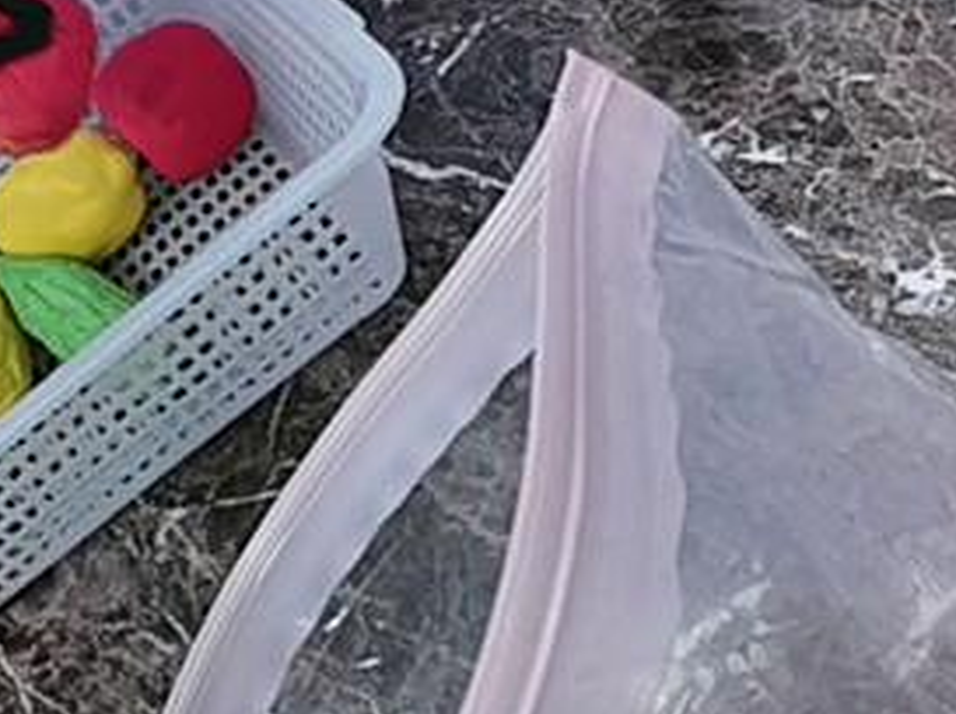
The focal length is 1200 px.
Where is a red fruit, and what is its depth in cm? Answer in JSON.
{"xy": [176, 96], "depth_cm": 53.1}
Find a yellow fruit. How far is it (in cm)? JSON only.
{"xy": [75, 201], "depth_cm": 54.2}
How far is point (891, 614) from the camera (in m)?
0.330
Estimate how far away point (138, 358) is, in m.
0.418
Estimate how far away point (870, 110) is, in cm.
42.7
